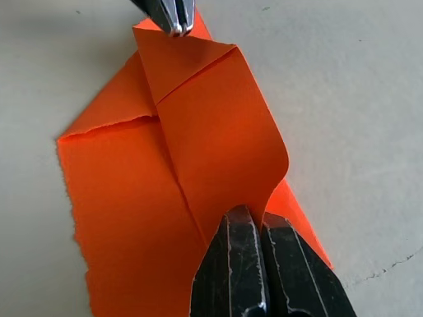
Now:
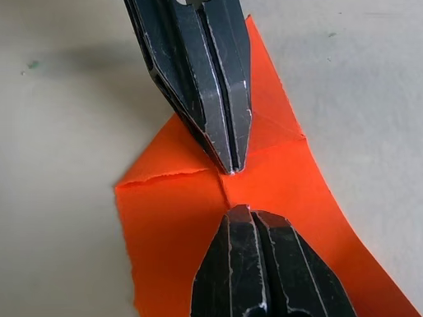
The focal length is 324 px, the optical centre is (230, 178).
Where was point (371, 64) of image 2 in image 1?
[303, 31]
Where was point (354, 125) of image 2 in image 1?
[287, 81]
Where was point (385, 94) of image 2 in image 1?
[316, 56]
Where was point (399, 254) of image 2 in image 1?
[330, 187]
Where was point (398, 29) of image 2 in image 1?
[328, 3]
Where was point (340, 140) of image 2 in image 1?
[273, 94]
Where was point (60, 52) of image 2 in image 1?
[3, 26]
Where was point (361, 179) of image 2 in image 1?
[294, 126]
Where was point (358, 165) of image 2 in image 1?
[291, 114]
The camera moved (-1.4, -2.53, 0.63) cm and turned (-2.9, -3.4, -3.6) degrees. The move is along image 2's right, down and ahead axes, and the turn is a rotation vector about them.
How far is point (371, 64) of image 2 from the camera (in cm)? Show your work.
Same point in image 1: (303, 31)
Lens distortion: small
Corrected for the turn = (303, 31) rotated by (2.9, 3.4, 3.6) degrees = (336, 14)
Shift in y = 14 − 64 = -50 px
Pixels from centre = 14 − 178 = -164 px
Depth = (focal length × move down − pixels from centre × move ahead) ÷ shift = (324 × (-2.53) − (-164) × 0.63) ÷ (-50) = (-819.72 − (-103.32)) ÷ (-50) = -716.4 ÷ (-50) = 14.3 cm
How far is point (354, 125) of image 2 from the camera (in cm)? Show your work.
Same point in image 1: (287, 81)
Lens distortion: small
Corrected for the turn = (287, 81) rotated by (2.9, 3.4, 3.6) degrees = (315, 66)
Shift in y = 66 − 125 = -59 px
Pixels from centre = 66 − 178 = -112 px
Depth = (focal length × move down − pixels from centre × move ahead) ÷ shift = (324 × (-2.53) − (-112) × 0.63) ÷ (-59) = (-819.72 − (-70.56)) ÷ (-59) = -749.16 ÷ (-59) = 12.7 cm
